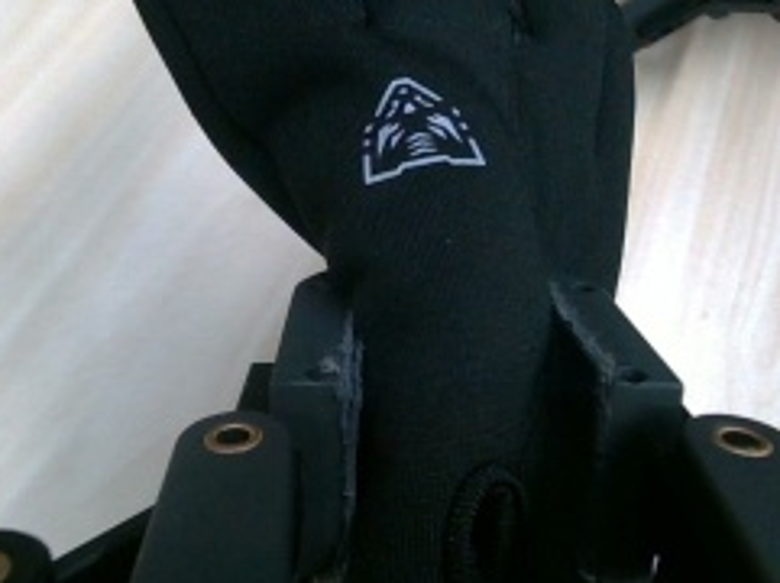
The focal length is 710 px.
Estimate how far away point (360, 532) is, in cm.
8.3
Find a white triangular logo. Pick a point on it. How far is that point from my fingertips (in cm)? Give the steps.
Where the fingertips would meet: pixel (442, 328), depth: about 11.4 cm
White triangular logo: pixel (425, 131), depth: about 9.8 cm
Forward = object depth - fingertip depth = 9.8 - 11.4 = -1.6 cm
Right of the fingertips: about -0.4 cm
Down from the fingertips: about -2.9 cm
Distance = sqrt(forward^2 + right^2 + down^2) = sqrt((-1.6)^2 + (-0.4)^2 + (-2.9)^2) = 3.3 cm
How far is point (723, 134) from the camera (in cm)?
28.3
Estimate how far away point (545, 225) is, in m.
0.112
